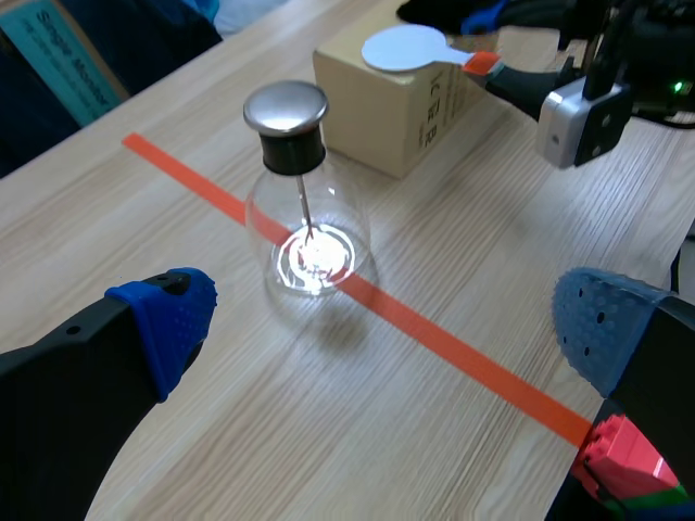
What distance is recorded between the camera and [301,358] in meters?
0.319

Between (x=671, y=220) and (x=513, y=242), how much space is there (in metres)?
0.137

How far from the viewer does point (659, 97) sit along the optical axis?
0.757ft

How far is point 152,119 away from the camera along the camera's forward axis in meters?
0.500

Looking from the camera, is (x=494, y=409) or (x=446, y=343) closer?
(x=494, y=409)

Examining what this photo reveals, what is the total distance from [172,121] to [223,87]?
0.078 m

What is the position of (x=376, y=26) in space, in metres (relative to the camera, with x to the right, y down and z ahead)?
(0.022, -0.216, 0.375)

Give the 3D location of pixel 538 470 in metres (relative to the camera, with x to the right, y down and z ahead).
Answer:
(0.117, 0.126, 0.266)

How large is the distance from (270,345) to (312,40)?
43.6 cm

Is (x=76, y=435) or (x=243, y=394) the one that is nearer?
(x=76, y=435)

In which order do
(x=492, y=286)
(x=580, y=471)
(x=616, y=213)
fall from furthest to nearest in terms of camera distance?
(x=616, y=213)
(x=492, y=286)
(x=580, y=471)

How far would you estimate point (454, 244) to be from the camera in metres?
0.366

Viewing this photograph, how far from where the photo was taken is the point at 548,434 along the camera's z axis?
10.89 inches

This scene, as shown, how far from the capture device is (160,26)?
59.8 centimetres

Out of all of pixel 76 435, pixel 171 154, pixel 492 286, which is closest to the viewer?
pixel 76 435

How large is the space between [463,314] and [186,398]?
21.6 cm

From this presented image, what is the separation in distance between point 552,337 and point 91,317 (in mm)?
308

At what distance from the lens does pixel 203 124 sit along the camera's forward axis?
1.594ft

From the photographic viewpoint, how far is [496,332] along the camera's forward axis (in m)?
0.319

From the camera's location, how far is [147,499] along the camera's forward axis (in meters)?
0.275

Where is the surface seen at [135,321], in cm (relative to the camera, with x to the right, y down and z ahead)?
(-4.3, 1.0, 8.4)

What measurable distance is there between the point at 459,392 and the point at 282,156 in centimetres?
19.7

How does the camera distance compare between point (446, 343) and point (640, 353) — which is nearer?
point (640, 353)
